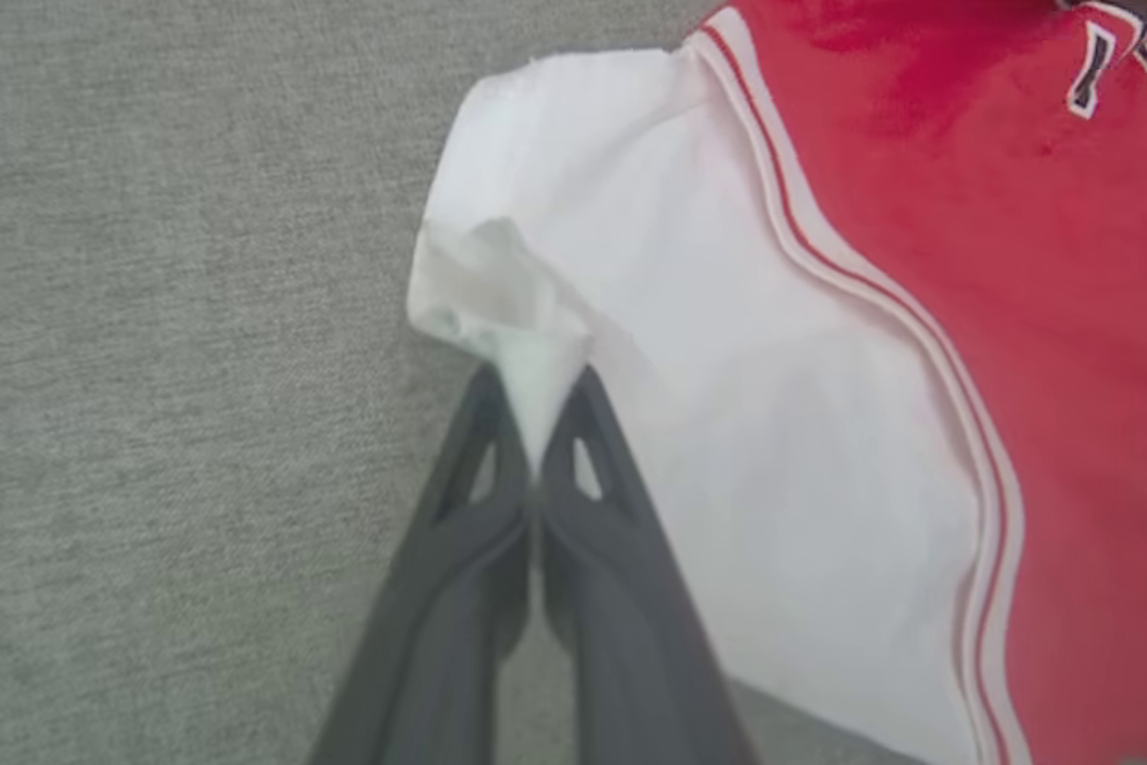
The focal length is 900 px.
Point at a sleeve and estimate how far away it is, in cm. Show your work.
Location: (685, 275)
Opposite edges: (477, 86), (981, 756)
Span in the image = √((981 − 477)² + (756 − 86)²) = 838 px
Real span ≈ 17.0 cm
Depth = focal length × real span ÷ span in the image = 900 × 17.0 ÷ 838 = 18.3 cm
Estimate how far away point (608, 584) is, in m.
0.072
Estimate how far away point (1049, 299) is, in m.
0.204
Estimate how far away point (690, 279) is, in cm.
18.3
